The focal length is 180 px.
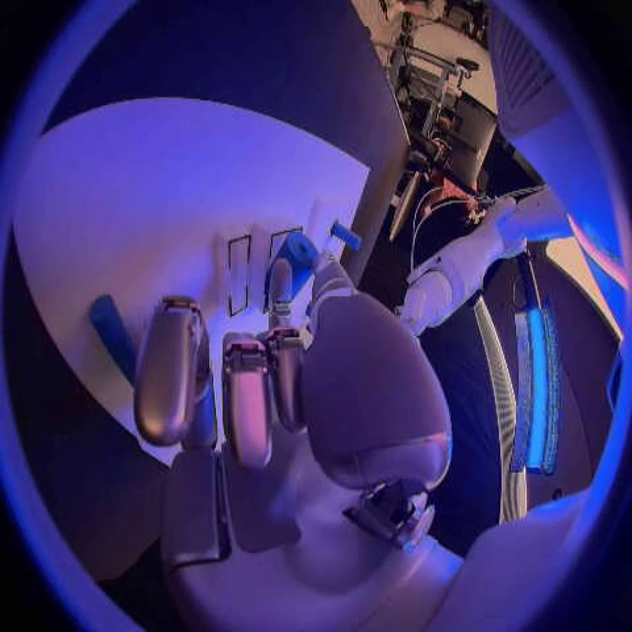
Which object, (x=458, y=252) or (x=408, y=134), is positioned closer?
(x=458, y=252)

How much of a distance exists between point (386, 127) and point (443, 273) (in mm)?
264

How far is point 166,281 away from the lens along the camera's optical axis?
0.280ft

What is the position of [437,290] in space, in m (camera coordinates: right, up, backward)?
(0.253, 0.040, -0.303)

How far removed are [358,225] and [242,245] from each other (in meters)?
0.324

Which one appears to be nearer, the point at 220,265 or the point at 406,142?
the point at 220,265

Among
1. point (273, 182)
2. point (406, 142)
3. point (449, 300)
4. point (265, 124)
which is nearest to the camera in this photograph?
point (265, 124)

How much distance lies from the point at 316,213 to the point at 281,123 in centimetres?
10.5

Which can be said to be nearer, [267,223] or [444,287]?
[267,223]

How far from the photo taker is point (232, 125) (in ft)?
0.243

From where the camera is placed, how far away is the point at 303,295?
0.277m

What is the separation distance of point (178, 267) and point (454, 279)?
441 millimetres

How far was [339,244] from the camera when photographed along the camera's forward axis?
0.315 metres

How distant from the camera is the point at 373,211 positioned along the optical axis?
0.431m

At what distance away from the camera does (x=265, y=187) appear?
12.0 centimetres

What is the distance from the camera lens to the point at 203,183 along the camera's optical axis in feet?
0.261

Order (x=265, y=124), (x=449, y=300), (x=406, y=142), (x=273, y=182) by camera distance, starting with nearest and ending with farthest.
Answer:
(x=265, y=124), (x=273, y=182), (x=449, y=300), (x=406, y=142)

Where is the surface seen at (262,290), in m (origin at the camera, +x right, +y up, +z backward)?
(-0.045, 0.018, -0.157)

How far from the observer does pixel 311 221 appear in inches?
7.75

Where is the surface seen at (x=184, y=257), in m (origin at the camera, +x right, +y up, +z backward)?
(-0.078, 0.029, -0.091)

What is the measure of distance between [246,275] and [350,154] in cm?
19.2

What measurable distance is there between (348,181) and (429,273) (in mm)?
238

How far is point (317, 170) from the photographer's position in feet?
0.528
